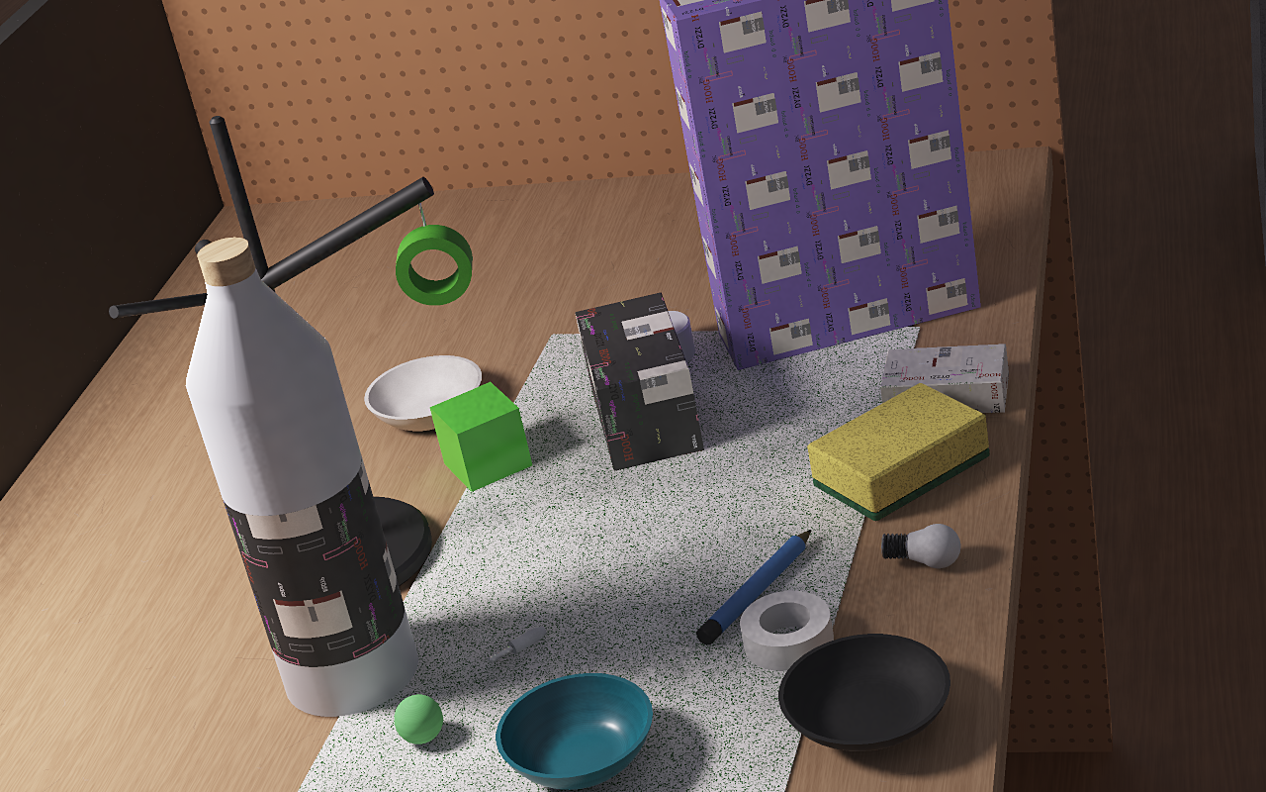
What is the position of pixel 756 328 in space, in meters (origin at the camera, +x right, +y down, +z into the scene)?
(0.093, -0.051, 1.637)

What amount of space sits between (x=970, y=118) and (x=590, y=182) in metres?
0.349

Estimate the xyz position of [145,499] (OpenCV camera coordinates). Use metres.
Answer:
(-0.368, 0.078, 1.646)

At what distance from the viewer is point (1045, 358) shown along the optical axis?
2.002 meters

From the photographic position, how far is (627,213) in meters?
1.922

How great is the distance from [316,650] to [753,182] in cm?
48.0

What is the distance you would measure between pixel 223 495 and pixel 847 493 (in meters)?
0.420

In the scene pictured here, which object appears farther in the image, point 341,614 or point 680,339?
point 680,339

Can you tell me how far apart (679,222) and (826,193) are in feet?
1.018

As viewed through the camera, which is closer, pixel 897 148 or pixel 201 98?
pixel 897 148

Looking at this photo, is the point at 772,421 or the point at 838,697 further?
the point at 772,421

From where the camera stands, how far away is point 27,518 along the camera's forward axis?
1.654 m

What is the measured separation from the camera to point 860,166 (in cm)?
159.0

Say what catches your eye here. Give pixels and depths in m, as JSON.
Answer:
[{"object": "marker", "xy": [752, 588], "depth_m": 1.394}, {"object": "ball", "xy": [418, 719], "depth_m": 1.318}]

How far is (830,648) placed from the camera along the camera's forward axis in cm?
131.2

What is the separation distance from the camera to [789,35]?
1530mm

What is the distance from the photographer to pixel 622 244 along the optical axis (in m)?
1.872

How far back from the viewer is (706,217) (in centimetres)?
160.5
